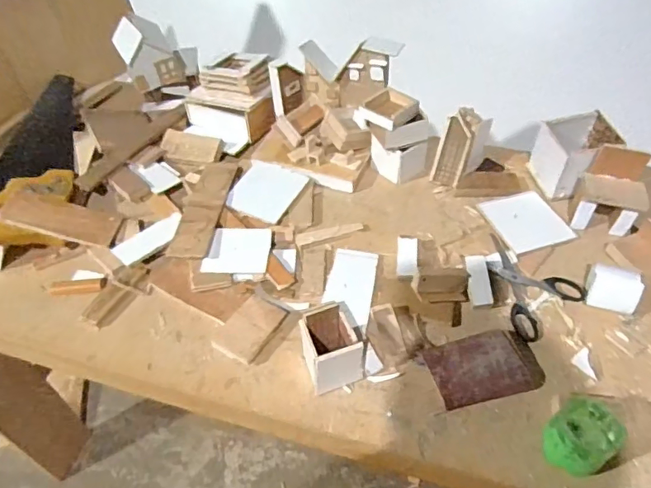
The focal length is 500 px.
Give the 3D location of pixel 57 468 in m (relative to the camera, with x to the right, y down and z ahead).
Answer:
(-0.636, 0.534, 1.223)

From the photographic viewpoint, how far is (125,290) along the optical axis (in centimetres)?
62.3

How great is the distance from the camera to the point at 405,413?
521 millimetres

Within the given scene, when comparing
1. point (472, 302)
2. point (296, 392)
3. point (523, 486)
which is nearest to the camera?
point (523, 486)

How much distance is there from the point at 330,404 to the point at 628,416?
308 mm

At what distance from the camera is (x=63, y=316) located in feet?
2.007

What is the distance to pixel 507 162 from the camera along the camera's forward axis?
78.7 cm

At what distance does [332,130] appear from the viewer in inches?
30.10

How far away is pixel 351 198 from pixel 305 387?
30.2cm

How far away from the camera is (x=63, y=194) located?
69.8 centimetres

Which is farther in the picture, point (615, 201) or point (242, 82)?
point (242, 82)

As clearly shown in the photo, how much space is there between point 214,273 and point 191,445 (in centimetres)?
83.3

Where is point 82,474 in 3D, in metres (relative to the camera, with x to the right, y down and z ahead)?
(-0.602, 0.573, 1.276)

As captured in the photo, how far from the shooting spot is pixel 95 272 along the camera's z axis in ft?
2.156

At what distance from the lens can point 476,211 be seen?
70.9 cm

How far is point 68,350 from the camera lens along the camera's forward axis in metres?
0.578

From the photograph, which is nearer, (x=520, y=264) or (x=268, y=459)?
(x=520, y=264)

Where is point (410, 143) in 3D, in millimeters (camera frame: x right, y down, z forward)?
(122, -144, 711)

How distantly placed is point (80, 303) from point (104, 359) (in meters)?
0.091

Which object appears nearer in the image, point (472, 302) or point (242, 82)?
point (472, 302)

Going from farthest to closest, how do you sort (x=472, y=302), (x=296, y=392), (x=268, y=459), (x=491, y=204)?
(x=268, y=459) → (x=491, y=204) → (x=472, y=302) → (x=296, y=392)

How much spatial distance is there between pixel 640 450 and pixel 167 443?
1129 mm

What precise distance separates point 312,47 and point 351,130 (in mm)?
144
